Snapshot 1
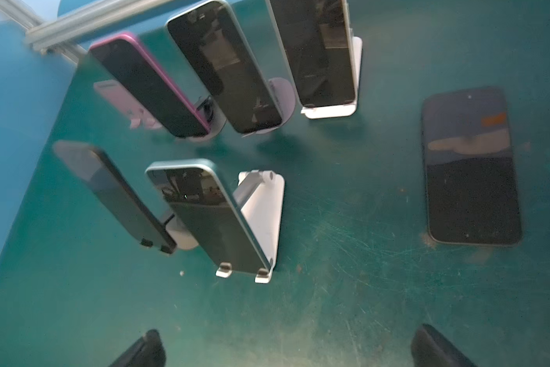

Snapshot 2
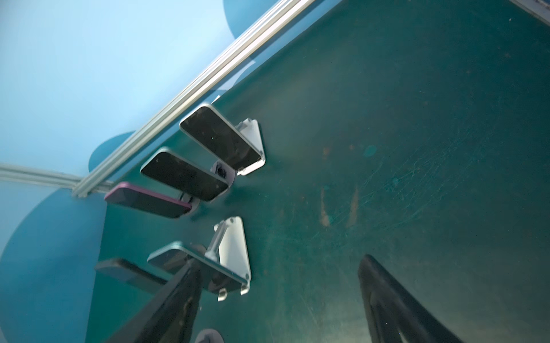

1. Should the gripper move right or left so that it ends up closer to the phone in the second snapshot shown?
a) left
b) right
a
